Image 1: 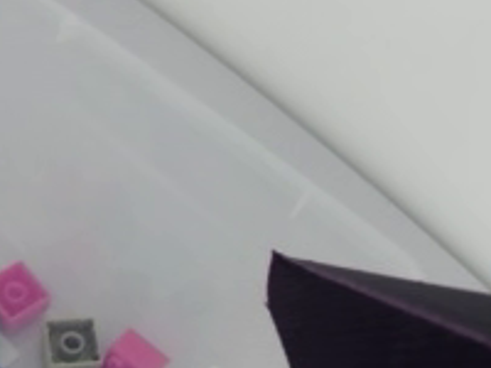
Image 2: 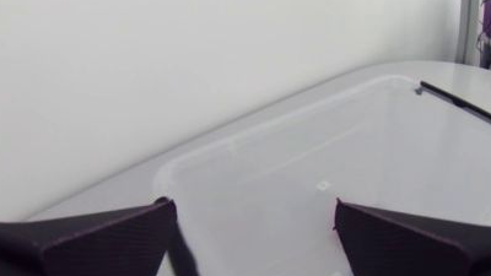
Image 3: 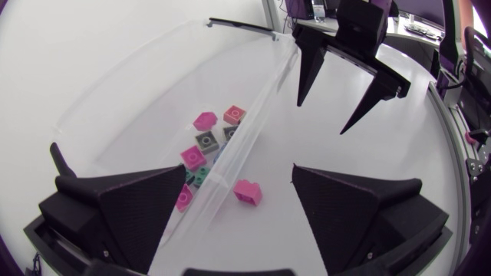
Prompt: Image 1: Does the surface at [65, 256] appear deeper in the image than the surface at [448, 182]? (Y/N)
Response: N

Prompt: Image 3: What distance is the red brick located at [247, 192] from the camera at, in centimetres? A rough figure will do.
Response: about 21cm

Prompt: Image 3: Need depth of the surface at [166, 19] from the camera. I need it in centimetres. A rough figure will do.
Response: about 56cm

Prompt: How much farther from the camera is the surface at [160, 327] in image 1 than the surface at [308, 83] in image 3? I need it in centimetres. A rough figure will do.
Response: 16cm

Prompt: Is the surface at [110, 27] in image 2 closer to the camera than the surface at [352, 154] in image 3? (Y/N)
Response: N

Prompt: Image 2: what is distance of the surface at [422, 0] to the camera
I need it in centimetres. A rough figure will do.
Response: about 82cm

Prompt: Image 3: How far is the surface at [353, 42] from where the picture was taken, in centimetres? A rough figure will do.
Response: about 14cm

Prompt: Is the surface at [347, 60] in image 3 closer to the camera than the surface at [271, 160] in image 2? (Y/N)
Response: Y

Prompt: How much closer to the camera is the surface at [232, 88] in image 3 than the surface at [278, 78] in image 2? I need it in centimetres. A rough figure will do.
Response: 13cm

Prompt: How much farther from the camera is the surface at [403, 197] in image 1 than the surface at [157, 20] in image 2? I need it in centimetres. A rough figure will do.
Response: 10cm

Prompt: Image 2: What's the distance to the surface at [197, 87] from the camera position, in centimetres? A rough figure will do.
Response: about 53cm

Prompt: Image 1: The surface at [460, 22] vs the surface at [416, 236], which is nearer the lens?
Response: the surface at [460, 22]

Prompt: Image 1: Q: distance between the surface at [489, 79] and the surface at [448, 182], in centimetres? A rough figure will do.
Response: about 11cm

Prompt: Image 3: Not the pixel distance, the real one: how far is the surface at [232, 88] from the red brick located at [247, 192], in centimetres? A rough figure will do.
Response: about 35cm

